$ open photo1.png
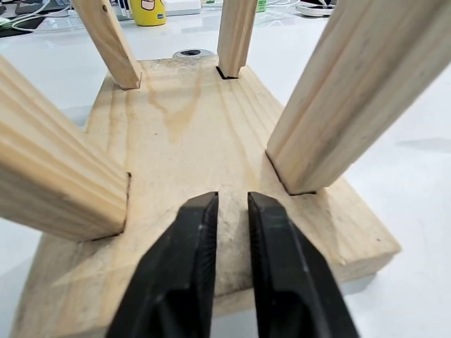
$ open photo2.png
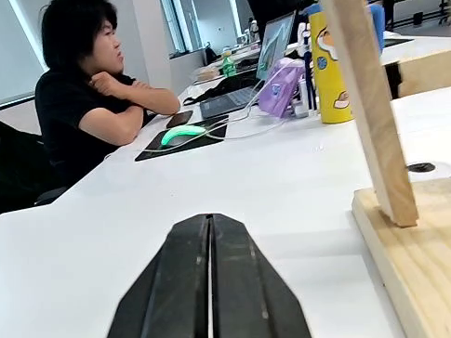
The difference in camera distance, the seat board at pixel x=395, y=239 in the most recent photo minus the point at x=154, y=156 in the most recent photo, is -47.9 cm.
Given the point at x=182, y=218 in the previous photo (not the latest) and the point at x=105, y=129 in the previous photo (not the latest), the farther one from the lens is the point at x=105, y=129 in the previous photo (not the latest).
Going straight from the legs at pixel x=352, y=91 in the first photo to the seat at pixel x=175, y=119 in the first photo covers 11.8 cm.
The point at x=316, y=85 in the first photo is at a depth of 8.7 cm.
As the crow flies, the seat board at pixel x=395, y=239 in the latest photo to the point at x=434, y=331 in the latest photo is 7.6 cm.
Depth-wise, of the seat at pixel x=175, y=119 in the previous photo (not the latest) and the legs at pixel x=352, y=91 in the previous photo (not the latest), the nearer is the legs.
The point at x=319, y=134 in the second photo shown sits 55.3 cm from the camera.
